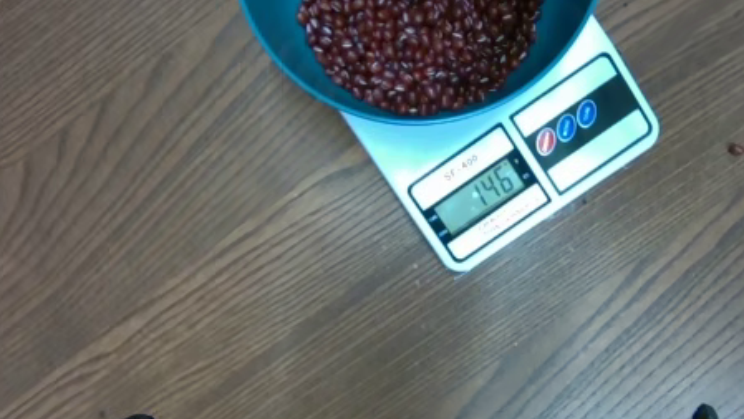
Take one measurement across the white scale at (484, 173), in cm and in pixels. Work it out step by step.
Physical size ≈ 15.4 cm
Edges: (398, 198), (617, 52)
Size in the image = √((617 - 398)² + (198 - 52)²) = 263 px
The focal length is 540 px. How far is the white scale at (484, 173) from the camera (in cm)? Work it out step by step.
Distance from the camera = focal length × physical size / size in the image = 540 × 15.4 / 263 = 31.6 cm
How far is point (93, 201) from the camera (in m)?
0.35
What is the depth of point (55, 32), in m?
0.34
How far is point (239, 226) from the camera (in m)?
0.34
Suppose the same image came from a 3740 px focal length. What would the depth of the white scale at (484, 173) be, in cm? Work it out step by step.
Distance from the camera = focal length × physical size / size in the image = 3740 × 15.4 / 263 = 219.0 cm
